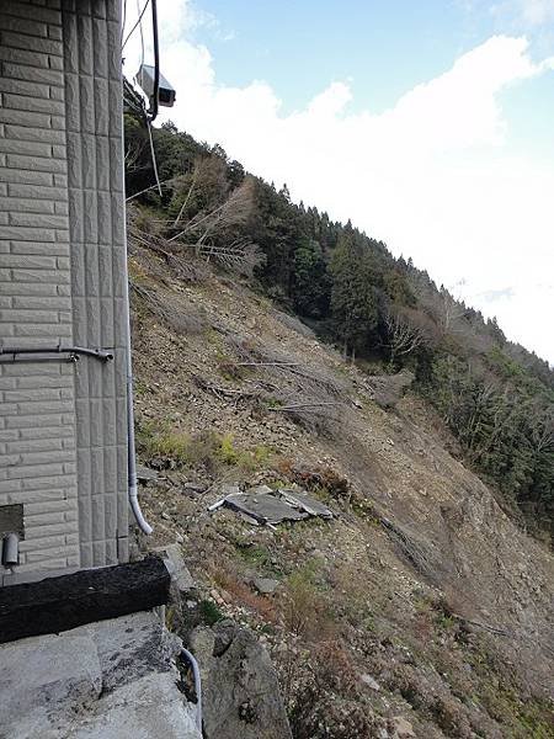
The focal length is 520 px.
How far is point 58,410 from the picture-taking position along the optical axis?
7.87 feet

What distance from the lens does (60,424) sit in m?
2.42

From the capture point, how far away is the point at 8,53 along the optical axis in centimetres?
213

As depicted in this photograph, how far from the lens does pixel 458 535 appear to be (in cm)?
1130

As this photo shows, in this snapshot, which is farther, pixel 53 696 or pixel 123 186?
pixel 123 186

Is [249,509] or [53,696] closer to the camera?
[53,696]

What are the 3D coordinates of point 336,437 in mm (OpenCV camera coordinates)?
(1319, 1509, 11500)

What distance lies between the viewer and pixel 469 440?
18406mm

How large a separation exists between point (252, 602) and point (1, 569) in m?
2.79

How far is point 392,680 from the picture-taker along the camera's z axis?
175 inches

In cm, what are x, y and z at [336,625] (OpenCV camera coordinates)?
(56, 240, 488)

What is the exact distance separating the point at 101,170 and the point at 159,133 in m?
19.7

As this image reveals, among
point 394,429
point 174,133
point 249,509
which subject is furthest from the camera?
point 174,133

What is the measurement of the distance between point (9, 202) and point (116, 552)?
172 centimetres

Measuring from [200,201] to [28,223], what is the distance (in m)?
16.9

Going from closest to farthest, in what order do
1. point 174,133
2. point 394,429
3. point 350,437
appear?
point 350,437
point 394,429
point 174,133

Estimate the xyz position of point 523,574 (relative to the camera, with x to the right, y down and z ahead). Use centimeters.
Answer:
(545, 453, 1149)

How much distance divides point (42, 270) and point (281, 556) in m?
4.58

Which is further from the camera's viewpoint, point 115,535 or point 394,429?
point 394,429

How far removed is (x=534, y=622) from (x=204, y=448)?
7031 mm

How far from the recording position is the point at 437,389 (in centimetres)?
1984

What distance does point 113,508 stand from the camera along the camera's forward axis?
261 cm

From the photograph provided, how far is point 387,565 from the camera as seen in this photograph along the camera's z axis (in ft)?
22.6
